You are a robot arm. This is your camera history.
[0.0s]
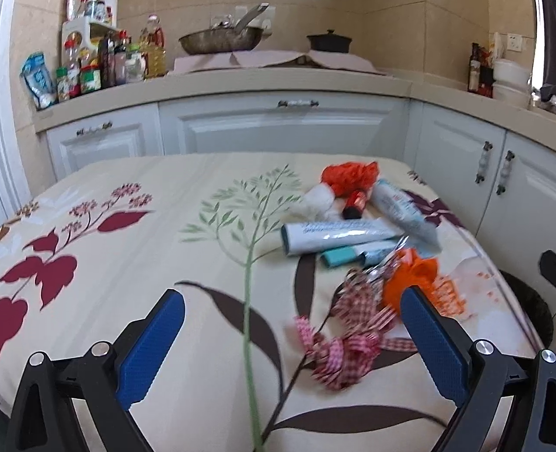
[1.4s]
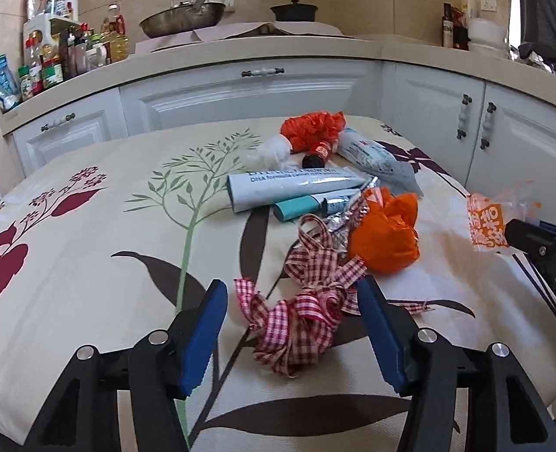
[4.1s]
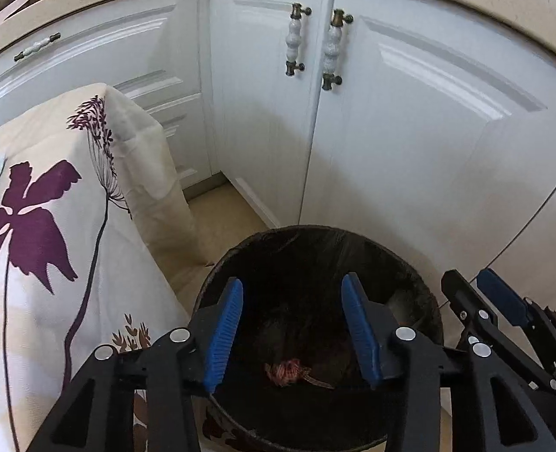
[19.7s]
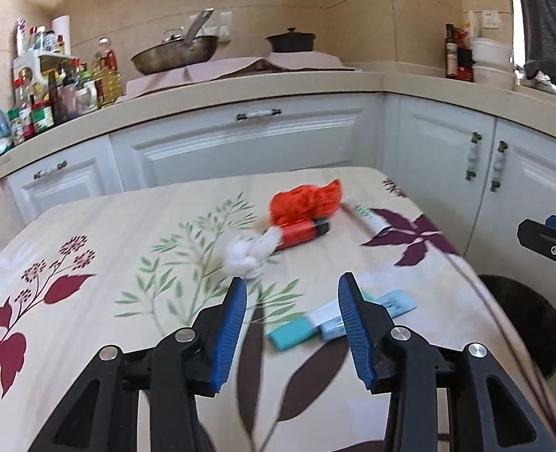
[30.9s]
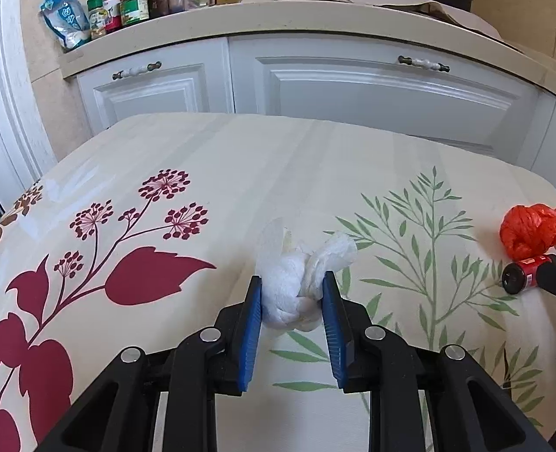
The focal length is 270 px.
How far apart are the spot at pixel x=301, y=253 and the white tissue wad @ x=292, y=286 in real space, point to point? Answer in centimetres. Roughly 1.7 cm.
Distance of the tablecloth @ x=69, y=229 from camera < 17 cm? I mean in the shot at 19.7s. No.
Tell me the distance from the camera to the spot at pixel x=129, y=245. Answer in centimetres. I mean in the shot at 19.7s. Roughly 31.7 cm.
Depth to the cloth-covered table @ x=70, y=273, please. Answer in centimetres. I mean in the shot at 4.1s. Roughly 12.0 cm.
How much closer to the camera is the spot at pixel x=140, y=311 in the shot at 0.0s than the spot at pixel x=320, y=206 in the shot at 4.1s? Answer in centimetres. 32.7 cm.
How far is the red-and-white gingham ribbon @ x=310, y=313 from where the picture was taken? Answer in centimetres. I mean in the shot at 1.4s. Roughly 10.0 cm.
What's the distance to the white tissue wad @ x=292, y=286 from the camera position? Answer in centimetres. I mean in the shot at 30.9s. Roughly 11.0 cm.
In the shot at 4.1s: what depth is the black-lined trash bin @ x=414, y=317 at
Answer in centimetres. Roughly 28.5 cm.
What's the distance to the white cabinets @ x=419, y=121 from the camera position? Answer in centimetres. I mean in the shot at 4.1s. Roughly 26.4 cm.
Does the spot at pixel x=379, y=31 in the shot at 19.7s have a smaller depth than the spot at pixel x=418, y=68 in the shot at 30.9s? No.
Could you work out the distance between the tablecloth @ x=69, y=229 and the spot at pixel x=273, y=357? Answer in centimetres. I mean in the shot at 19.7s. Roughly 43.2 cm.
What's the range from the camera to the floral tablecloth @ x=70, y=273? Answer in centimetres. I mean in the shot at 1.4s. Roughly 16.4 cm.
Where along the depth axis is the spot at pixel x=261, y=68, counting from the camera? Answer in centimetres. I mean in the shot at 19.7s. Roughly 64.6 cm.
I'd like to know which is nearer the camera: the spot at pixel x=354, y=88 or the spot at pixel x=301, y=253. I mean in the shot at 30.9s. The spot at pixel x=301, y=253.
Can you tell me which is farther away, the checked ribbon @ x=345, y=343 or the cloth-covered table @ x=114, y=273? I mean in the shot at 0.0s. The cloth-covered table.
